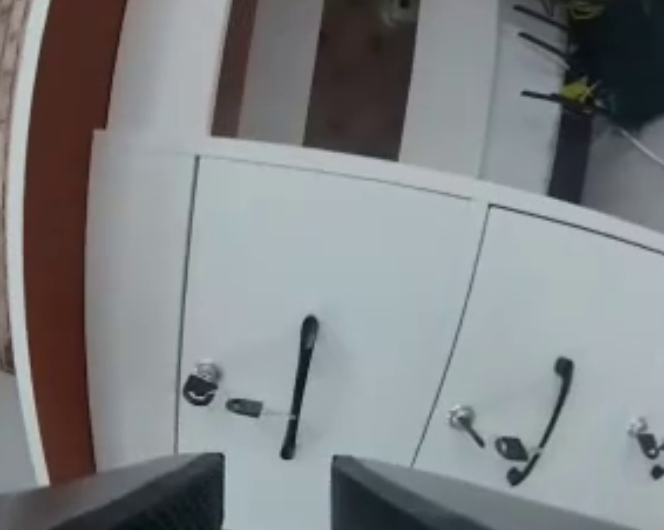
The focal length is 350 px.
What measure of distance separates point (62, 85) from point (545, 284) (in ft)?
1.09

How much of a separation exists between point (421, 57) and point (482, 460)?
61.1 centimetres

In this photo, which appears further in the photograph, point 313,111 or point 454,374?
point 313,111

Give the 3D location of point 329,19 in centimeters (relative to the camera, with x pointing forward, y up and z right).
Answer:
(67.8, 51.8, 0.7)

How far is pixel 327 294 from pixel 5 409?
93.0 cm

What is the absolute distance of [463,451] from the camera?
9.75 inches

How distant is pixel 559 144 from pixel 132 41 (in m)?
0.78

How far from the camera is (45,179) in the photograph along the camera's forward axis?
0.553 ft

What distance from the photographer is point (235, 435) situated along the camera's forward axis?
0.784 ft

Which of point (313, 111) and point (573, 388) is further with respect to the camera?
point (313, 111)

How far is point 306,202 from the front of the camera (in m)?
0.21

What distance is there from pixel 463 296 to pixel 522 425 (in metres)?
0.12

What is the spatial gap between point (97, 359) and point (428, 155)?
1.906 feet

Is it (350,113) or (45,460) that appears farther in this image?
(350,113)

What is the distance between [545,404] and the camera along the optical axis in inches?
9.64

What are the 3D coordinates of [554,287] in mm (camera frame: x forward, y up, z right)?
(229, -14, 153)

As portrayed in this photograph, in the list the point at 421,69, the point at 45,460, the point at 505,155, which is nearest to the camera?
the point at 45,460

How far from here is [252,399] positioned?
23.4 centimetres

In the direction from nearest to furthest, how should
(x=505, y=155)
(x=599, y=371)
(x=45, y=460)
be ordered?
(x=45, y=460) → (x=599, y=371) → (x=505, y=155)

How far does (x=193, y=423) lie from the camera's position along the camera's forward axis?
0.24 metres

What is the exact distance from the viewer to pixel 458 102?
59.7 centimetres

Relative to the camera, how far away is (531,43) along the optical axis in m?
0.64

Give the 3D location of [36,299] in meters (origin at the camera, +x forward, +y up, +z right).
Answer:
(0.173, -0.019, -0.180)
